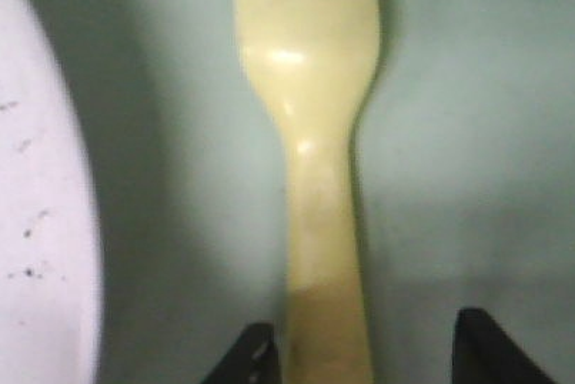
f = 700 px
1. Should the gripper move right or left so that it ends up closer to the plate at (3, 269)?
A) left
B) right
A
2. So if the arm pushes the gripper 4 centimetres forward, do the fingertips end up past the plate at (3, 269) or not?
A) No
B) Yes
B
